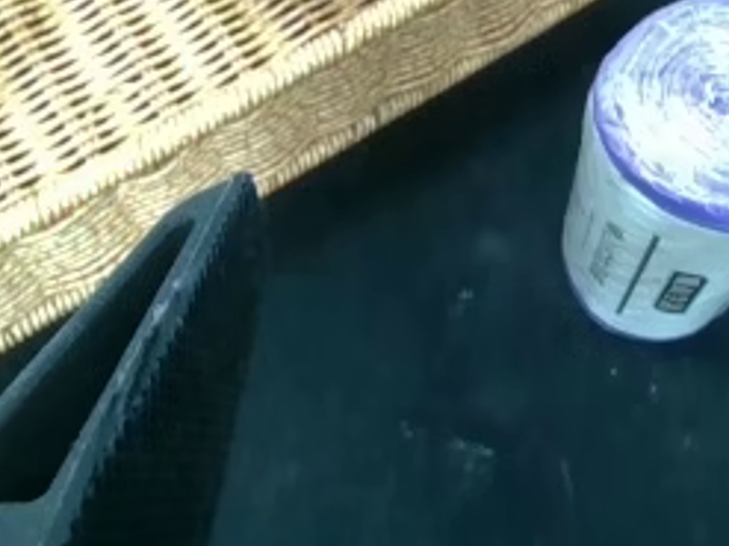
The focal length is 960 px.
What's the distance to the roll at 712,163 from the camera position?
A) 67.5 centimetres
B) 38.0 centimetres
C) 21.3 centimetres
C)
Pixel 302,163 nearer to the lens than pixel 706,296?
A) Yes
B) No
B)
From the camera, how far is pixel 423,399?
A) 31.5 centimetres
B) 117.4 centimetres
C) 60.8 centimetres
A)
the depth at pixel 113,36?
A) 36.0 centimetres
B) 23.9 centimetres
A)
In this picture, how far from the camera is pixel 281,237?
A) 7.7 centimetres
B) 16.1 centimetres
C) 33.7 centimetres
C)
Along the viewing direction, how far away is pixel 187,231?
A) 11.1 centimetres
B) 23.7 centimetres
A)
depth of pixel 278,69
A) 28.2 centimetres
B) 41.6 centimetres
A)
